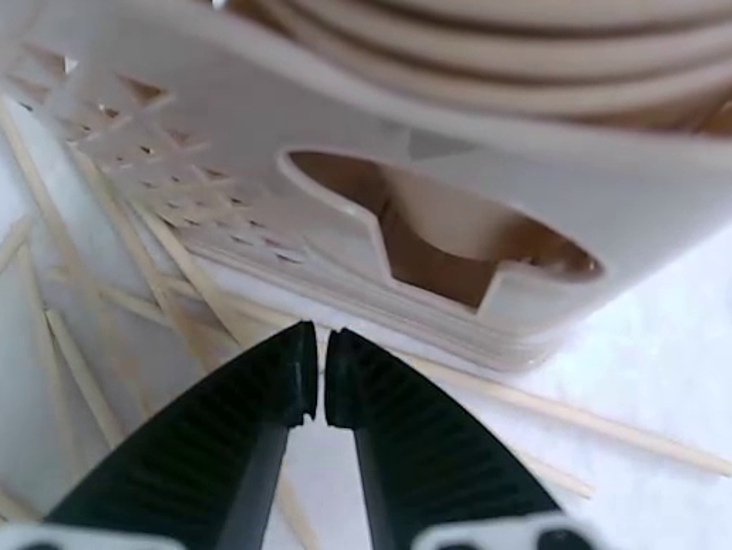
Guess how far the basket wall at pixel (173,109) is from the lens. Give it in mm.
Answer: 98 millimetres.
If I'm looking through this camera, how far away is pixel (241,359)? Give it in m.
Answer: 0.127 metres.
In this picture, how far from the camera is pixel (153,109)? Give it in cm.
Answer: 10.2 centimetres.
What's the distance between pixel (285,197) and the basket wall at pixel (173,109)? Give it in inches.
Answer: 1.1 inches.
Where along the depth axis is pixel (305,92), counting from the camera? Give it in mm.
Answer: 74 millimetres.
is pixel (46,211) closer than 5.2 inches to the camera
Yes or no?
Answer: No.
